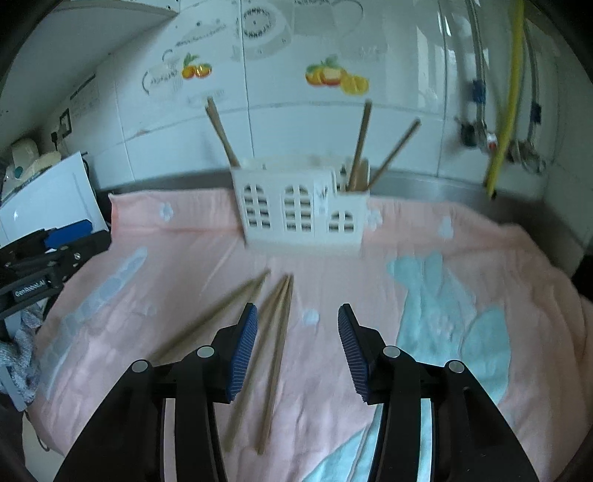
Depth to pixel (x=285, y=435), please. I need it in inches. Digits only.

6.2

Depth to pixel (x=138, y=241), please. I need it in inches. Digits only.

16.7

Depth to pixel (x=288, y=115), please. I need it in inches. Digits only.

12.7

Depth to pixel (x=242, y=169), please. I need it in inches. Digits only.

11.4

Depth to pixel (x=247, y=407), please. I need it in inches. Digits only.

7.1

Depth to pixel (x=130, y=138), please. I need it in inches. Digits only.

14.6

